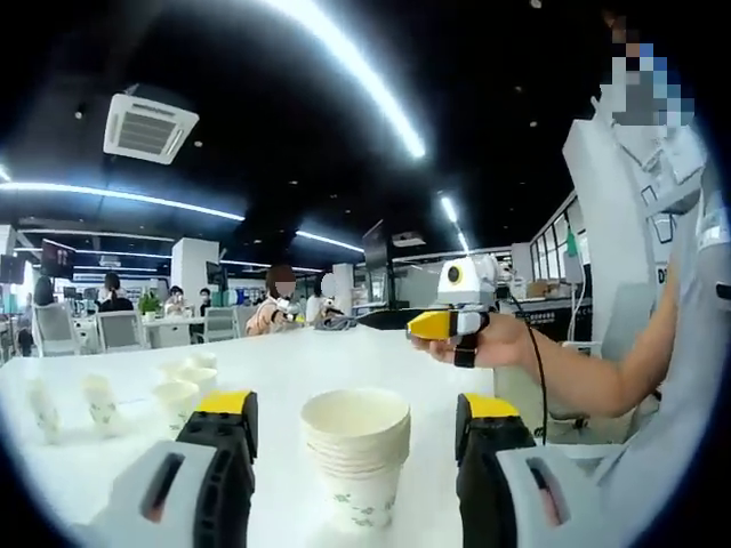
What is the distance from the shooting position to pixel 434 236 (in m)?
5.886

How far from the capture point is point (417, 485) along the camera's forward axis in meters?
0.172

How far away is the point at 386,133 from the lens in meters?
2.250

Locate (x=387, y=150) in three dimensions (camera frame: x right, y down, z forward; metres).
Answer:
(0.303, -1.664, 2.571)

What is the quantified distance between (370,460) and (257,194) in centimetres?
388.4

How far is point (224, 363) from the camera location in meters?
0.653

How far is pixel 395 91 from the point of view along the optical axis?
1.631 meters

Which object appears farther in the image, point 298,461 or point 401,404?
point 298,461

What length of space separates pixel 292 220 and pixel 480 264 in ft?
15.484

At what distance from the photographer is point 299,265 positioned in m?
6.207

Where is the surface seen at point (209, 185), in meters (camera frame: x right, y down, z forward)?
(-2.156, -1.437, 2.671)

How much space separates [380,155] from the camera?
2701 mm

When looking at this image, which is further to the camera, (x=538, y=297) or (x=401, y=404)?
(x=538, y=297)

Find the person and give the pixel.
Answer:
(674,332)

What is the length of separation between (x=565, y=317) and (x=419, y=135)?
2.707 meters

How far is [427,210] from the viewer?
14.834 ft

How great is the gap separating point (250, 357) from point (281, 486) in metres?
0.661

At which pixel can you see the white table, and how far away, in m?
(298, 365), 0.663 m

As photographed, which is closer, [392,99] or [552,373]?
[552,373]
